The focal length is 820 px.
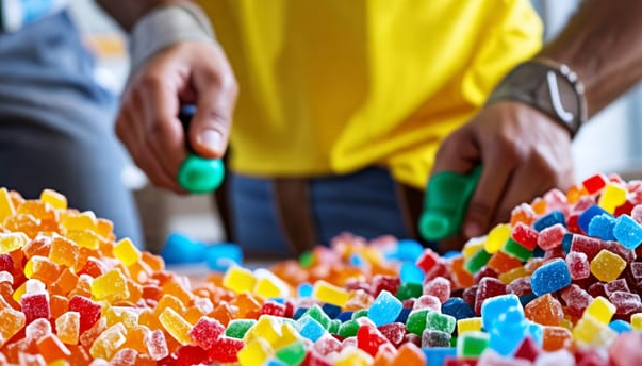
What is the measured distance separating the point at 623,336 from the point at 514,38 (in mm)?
674

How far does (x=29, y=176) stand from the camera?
3.47ft

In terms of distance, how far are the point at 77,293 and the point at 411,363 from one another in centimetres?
20

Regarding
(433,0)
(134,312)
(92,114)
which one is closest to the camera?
(134,312)

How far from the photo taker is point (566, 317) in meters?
0.40

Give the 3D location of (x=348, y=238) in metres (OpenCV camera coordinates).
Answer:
(0.03, 0.06, 0.89)

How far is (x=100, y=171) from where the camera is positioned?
109 cm

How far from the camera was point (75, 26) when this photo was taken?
47.8 inches

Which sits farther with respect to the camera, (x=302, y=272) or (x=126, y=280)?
(x=302, y=272)

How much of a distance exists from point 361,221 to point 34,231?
58 centimetres

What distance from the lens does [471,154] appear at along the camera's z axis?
65 cm

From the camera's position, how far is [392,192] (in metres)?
0.97

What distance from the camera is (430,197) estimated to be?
645 millimetres

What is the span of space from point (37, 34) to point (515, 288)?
2.91ft

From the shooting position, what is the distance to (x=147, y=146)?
70 centimetres

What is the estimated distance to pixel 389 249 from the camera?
0.80m

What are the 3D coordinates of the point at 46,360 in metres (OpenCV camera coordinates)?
(-0.11, 0.07, 0.34)

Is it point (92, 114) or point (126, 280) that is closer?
point (126, 280)

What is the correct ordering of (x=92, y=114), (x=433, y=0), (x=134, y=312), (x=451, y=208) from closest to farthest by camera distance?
1. (x=134, y=312)
2. (x=451, y=208)
3. (x=433, y=0)
4. (x=92, y=114)

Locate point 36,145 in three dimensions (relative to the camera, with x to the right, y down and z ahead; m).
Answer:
(-0.37, -0.05, 1.06)

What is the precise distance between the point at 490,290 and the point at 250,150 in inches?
23.3

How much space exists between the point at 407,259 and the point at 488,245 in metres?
0.26

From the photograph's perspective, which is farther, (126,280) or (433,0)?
(433,0)
